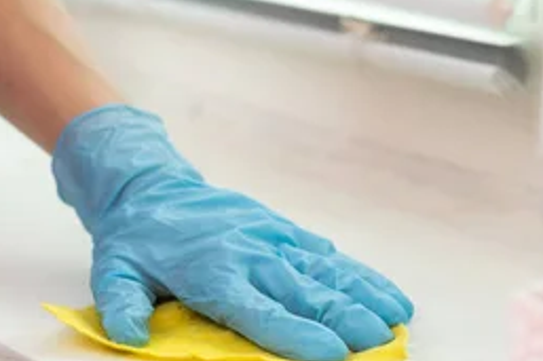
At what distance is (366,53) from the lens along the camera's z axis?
1.08 metres

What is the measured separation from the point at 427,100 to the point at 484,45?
3.0 inches

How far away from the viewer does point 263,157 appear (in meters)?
1.19

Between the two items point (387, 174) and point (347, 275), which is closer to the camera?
point (347, 275)

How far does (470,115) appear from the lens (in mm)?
1038

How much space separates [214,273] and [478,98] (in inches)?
12.1

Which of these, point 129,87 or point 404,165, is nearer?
point 404,165

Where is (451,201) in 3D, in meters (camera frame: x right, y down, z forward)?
(0.12, 0.01, 1.05)

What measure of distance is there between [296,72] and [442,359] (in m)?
0.43

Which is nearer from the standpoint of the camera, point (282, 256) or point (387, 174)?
point (282, 256)

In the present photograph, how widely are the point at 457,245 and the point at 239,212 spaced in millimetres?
199

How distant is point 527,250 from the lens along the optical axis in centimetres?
98

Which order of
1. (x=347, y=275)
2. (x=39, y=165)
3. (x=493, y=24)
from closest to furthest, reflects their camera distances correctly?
(x=347, y=275) → (x=493, y=24) → (x=39, y=165)

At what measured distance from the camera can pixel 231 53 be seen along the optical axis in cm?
123

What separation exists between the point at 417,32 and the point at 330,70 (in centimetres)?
10

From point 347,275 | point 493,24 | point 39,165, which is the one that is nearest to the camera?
point 347,275

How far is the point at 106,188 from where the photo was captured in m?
0.88

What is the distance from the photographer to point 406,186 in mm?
1082

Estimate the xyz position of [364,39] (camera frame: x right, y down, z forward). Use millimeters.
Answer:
(61, -93, 1080)

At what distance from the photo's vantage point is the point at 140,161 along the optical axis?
0.88m

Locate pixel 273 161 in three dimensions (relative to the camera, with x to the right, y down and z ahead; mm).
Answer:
(2, -14, 1181)

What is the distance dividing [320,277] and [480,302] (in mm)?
108

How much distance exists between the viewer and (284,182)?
3.74ft
